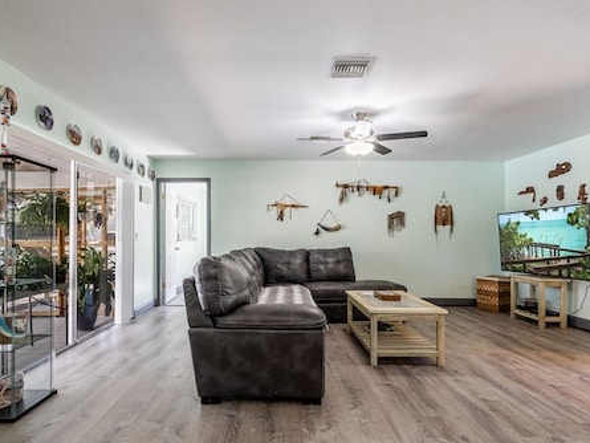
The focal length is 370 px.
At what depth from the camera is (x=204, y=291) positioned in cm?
243

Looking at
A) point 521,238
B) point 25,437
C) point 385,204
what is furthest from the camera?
point 385,204

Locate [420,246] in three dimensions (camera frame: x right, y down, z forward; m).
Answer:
(2.05, 0.42, 6.13)

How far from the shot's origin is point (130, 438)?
1.95 metres

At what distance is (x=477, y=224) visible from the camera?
20.3ft

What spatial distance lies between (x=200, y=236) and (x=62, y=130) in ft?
16.1

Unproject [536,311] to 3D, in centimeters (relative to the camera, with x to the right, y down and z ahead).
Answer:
(319, 120, 500)

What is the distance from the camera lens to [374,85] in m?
3.11

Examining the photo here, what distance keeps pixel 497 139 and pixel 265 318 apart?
4.06m

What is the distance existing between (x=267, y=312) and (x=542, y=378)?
2.29 meters

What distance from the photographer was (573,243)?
14.7ft

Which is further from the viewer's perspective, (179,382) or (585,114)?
(585,114)

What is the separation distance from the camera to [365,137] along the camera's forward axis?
381cm

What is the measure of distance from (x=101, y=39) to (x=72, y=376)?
2.56 meters

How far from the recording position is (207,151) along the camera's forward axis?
17.7 ft

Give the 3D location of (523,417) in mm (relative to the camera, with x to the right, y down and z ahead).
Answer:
(1407, 1217, 2296)

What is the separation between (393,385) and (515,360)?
4.60 feet

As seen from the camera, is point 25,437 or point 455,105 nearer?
point 25,437

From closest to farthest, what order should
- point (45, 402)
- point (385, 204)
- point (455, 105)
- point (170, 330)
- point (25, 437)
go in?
1. point (25, 437)
2. point (45, 402)
3. point (455, 105)
4. point (170, 330)
5. point (385, 204)

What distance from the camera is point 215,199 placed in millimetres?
5939

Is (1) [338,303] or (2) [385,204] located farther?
(2) [385,204]

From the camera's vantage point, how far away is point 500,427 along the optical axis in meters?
2.16

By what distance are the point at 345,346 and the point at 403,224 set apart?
9.70 feet
